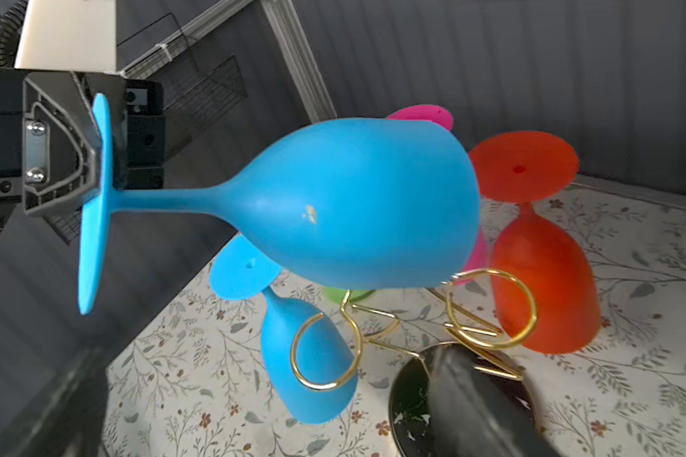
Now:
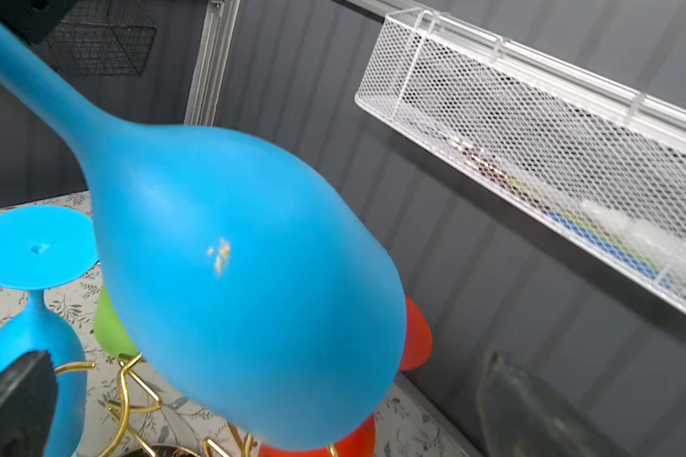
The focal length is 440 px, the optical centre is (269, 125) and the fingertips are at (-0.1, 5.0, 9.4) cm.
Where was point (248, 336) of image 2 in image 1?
[357, 245]
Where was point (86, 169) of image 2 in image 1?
[227, 219]
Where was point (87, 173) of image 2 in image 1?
[229, 221]
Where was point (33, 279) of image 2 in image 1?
[257, 286]
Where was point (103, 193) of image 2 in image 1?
[240, 230]
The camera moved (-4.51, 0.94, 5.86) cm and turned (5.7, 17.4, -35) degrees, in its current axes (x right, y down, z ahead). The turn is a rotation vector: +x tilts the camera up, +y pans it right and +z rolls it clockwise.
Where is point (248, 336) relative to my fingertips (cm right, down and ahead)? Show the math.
In image 1: (357, 245)
Lens distortion: small
With the camera's turn undone = (357, 245) rotated by (-5.7, -17.4, 35) degrees = (129, 283)
Parallax in x = 129 - 248 = -119 px
Pixels from centre = 129 - 269 = -140 px
Depth = (focal length · move right - pixels from centre · move ahead) / parallax = (440 · (-4.51) - (-140) · 5.86) / (-119) = (-1984.4 - (-820.4)) / (-119) = -1164 / (-119) = 9.8 cm
Right of the camera ≈ -0.5 cm
Down from the camera ≈ 4.4 cm
From the fingertips = (right, down, depth) - fingertips = (-0.5, 4.4, 9.8) - (-0.1, 5.0, 9.4) = (-0.4, -0.6, 0.4) cm
Would the fingertips close on that exact spot? maybe
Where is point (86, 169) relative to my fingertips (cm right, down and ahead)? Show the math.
In image 1: (227, 219)
Lens distortion: small, but non-square pixels can throw off triangulation
Depth ≈ 10.7 cm
Right of the camera = (x - centre x) · depth / focal length = (86 - 269) · 10.7 / 440 = -4.5 cm
Down from the camera = (y - centre y) · depth / focal length = (169 - 125) · 10.7 / 440 = 1.1 cm
From the fingertips = (right, down, depth) - fingertips = (-4.5, 1.1, 10.7) - (-0.1, 5.0, 9.4) = (-4.4, -3.9, 1.3) cm
Would the fingertips close on that exact spot? no
